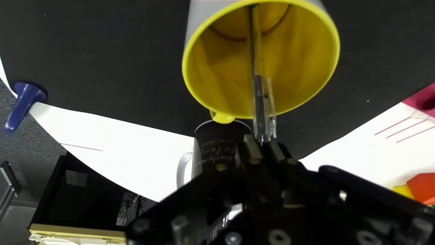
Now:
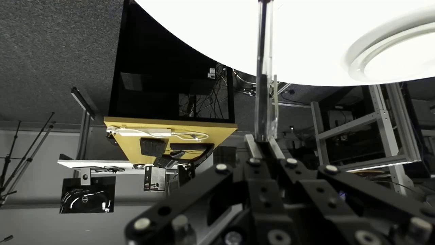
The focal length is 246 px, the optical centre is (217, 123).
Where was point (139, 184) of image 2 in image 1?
out of view
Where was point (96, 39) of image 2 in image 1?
hidden
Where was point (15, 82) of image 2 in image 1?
out of view
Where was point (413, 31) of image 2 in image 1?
hidden
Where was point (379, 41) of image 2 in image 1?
hidden
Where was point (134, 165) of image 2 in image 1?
out of view
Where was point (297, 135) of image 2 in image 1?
hidden
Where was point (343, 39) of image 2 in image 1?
hidden
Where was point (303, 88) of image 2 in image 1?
hidden
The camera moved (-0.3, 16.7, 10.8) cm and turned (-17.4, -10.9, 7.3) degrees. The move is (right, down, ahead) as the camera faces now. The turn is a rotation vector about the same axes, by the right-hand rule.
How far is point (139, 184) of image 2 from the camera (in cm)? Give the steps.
Same point in image 1: out of view, so can't triangulate
Estimated depth ≈ 331.7 cm
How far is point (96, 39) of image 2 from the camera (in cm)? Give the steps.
Same point in image 1: hidden, so can't triangulate
Estimated depth ≈ 167.9 cm
